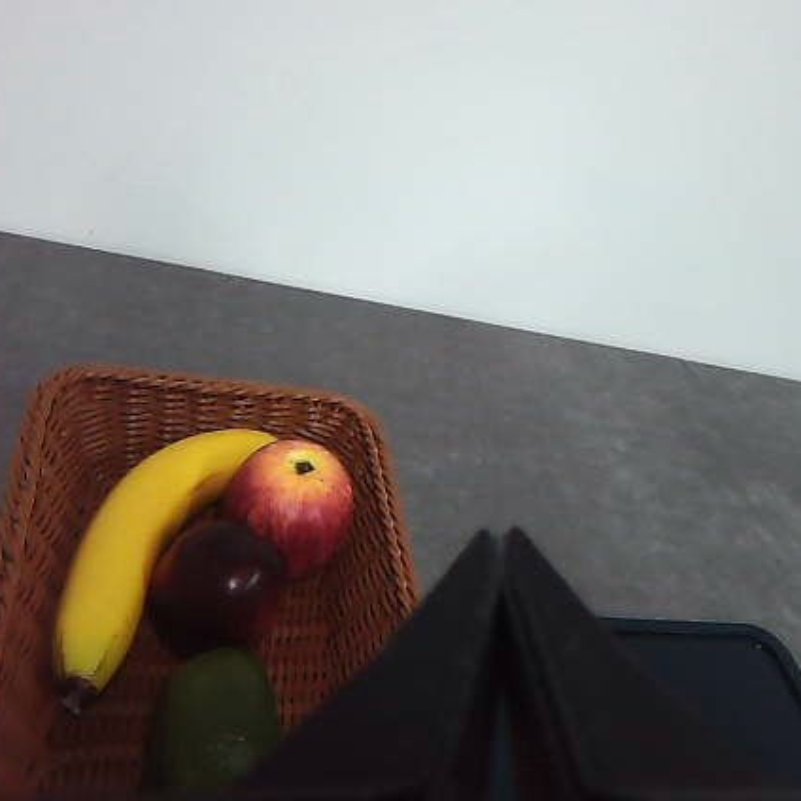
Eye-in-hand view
Operator: If the red apple and the banana swapped places, on which side of the banana would the red apple then be in the image, right or left?
Robot: left
Operator: Going from the bottom of the image toward the top, which do you get to later: the dark green avocado or the red apple?
Robot: the red apple
Operator: If image x increased to the left instead, would the x of the red apple minus the x of the banana be positive or negative?
Robot: negative
Operator: Should a rope on the dark green avocado be pulled leftwards to centre it in the frame?
Robot: no
Operator: If the items were listed from top to bottom as they appear in the image, would the banana come after the dark green avocado?
Robot: no
